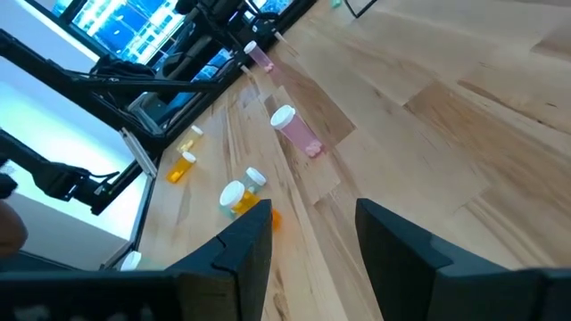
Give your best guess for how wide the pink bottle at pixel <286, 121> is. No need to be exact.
0.02m
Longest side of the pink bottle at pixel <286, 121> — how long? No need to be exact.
0.07m
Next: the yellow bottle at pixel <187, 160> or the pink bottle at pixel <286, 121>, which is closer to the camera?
The pink bottle
